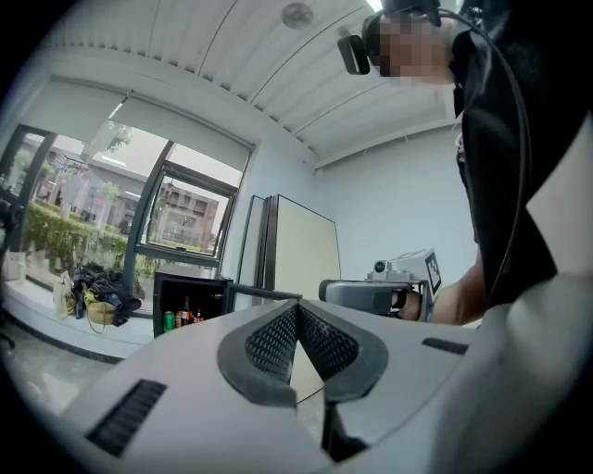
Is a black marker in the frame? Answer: No
